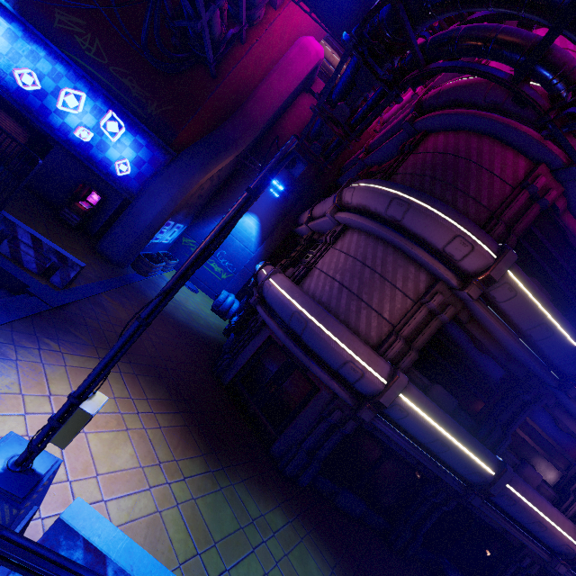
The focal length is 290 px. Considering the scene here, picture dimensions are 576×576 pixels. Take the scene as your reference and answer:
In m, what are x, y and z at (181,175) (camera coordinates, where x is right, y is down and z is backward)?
(-4.93, -5.18, -13.30)

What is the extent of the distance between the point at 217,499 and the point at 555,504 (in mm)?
13237

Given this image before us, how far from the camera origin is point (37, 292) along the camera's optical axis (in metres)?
7.54

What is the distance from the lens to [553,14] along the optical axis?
244 inches

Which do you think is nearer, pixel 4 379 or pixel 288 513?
pixel 4 379

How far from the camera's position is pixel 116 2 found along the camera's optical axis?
42.6 ft

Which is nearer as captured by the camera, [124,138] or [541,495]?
[541,495]

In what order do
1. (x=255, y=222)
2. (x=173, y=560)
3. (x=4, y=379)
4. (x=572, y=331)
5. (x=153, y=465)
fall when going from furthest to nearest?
1. (x=255, y=222)
2. (x=572, y=331)
3. (x=153, y=465)
4. (x=4, y=379)
5. (x=173, y=560)

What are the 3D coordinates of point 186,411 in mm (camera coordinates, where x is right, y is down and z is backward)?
(-2823, 3451, -8031)

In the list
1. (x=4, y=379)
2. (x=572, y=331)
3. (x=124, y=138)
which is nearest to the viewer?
(x=4, y=379)

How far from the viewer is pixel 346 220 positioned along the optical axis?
10.6 meters

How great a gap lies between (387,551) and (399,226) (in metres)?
10.6

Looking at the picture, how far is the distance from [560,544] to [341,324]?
1121cm

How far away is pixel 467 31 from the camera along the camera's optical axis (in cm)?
770

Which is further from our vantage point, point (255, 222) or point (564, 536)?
point (255, 222)

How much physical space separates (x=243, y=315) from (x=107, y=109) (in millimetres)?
11538

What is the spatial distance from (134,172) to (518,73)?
14.3 metres

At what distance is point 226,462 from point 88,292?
22.8ft

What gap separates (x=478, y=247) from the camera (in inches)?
317

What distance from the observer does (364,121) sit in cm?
1267

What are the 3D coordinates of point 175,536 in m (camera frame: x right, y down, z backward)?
(-1.94, 4.27, -4.94)

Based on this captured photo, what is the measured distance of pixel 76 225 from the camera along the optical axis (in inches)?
520

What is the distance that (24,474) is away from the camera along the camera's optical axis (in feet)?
10.5
